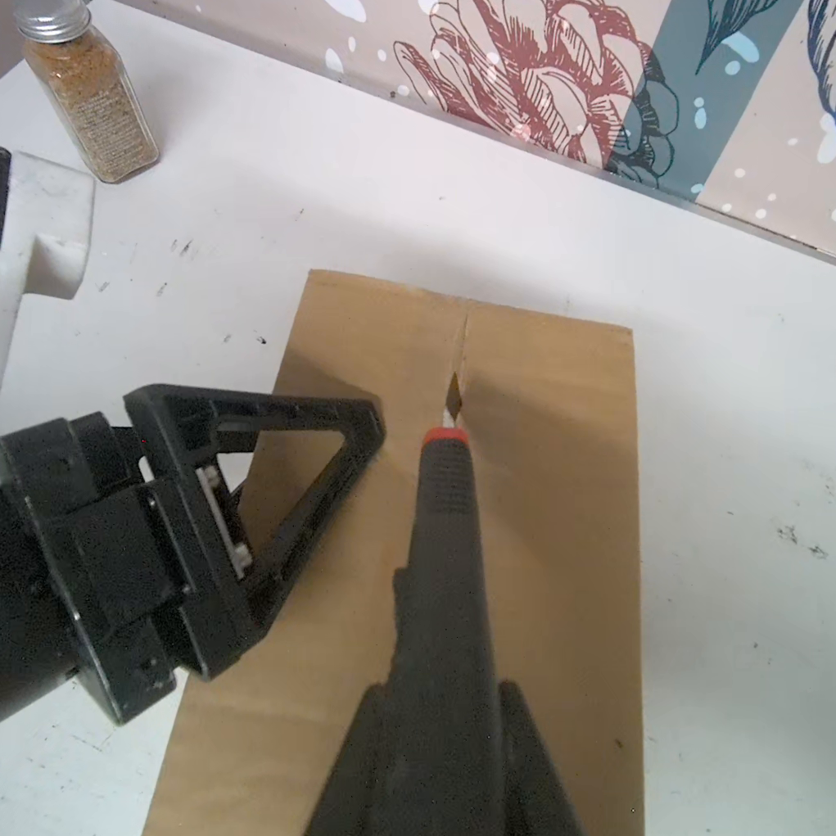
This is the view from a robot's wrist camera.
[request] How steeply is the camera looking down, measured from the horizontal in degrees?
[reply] 65 degrees
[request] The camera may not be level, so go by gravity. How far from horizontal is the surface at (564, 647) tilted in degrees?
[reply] 5 degrees
